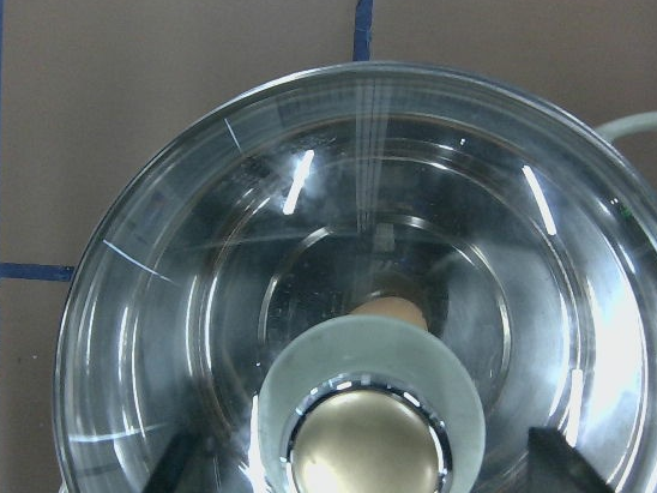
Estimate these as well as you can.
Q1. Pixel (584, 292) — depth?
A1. Pixel (584, 292) sits about 24 centimetres away.

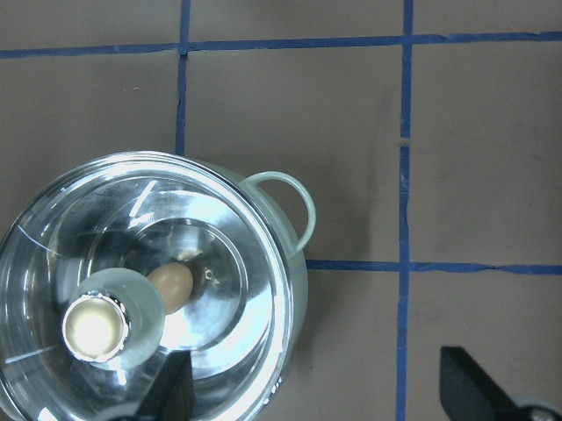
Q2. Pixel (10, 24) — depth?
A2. Pixel (10, 24) sits about 47 centimetres away.

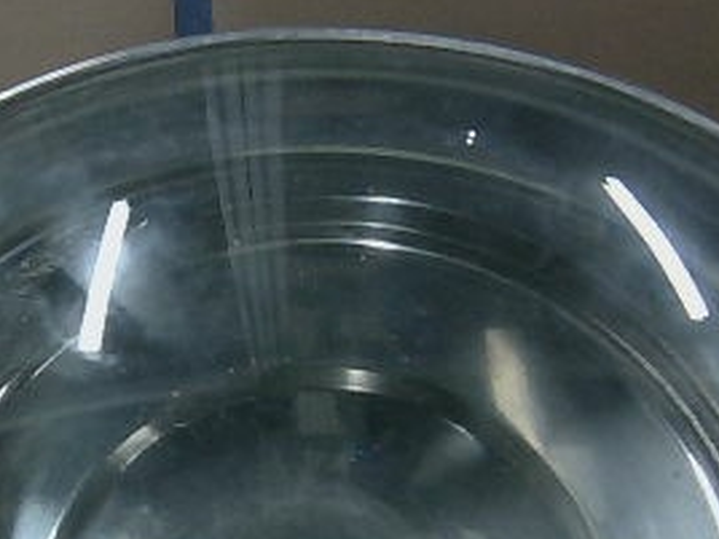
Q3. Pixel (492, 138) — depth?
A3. Pixel (492, 138) sits about 21 centimetres away.

